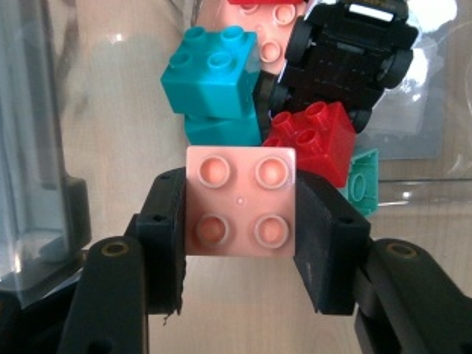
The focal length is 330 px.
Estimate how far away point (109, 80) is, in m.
0.180
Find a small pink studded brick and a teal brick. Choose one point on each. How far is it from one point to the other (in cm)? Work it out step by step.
Small pink studded brick: pixel (239, 177), depth ≈ 10.0 cm
Teal brick: pixel (209, 79), depth ≈ 12.2 cm
Gap across the image ≈ 3.8 cm
Depth gap = 12.2 - 10.0 = 2.2 cm
Straight-line distance = √(gap across the image² + depth gap²) = √(3.8² + 2.2²) = 4.4 cm
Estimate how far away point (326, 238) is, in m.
0.077
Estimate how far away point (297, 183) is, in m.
0.098
